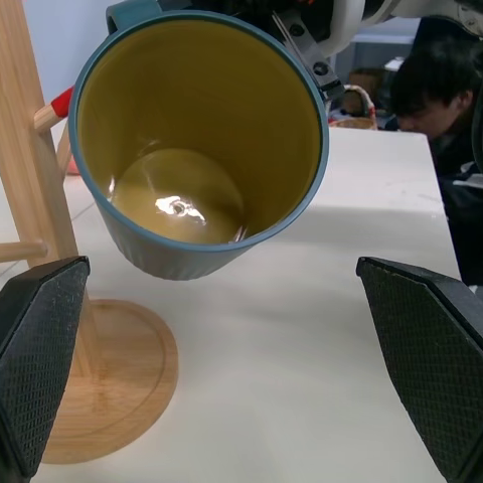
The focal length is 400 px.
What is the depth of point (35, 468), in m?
0.070
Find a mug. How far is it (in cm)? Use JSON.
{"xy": [198, 141], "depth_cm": 18.4}
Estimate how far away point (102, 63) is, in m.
0.125
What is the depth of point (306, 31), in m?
0.169
